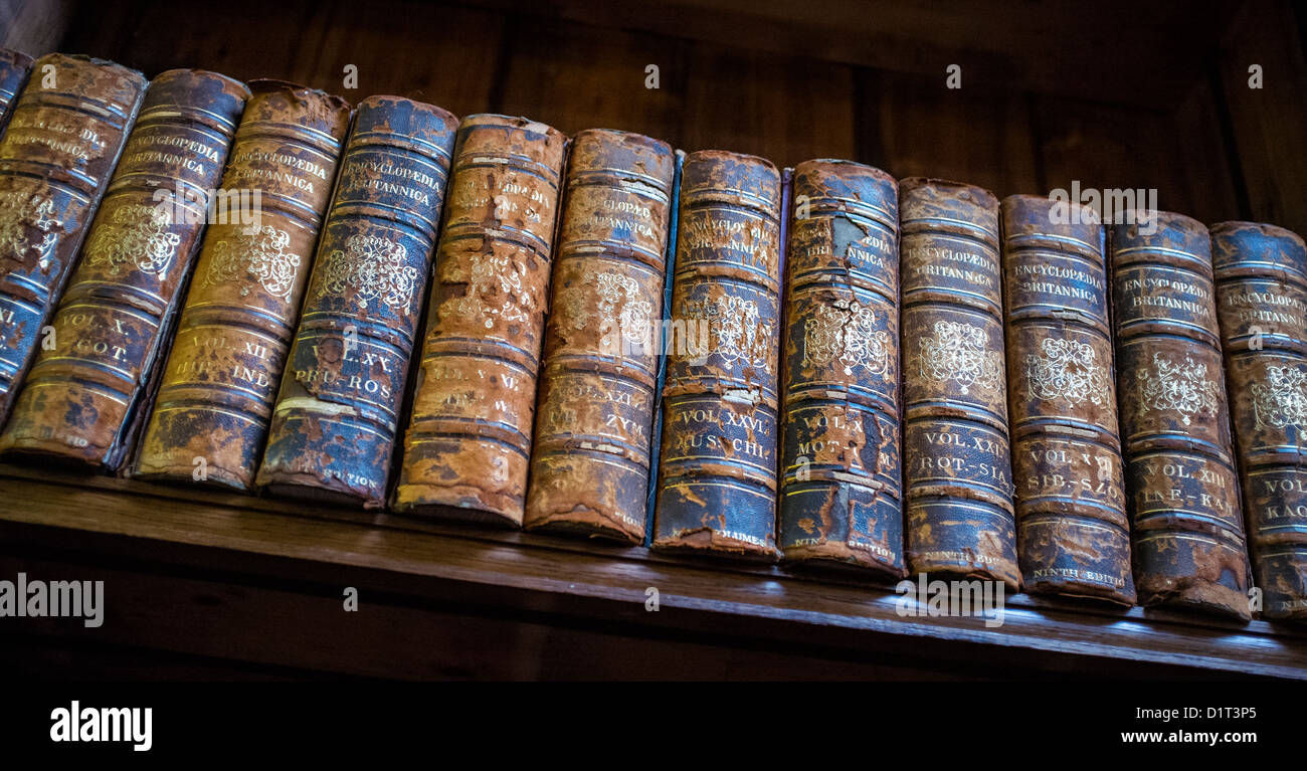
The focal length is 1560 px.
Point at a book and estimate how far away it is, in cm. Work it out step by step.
Pixel: (841, 371)
Endpoints: (841, 164), (841, 563)
Span in pixels = 563 - 164 = 399 px
Physical span ≈ 28.0 cm
Distance from the camera = focal length * physical span / span in pixels = 1560 * 28.0 / 399 = 109.5 cm
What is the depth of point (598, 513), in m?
1.036
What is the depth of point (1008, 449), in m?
1.105
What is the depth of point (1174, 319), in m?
1.150
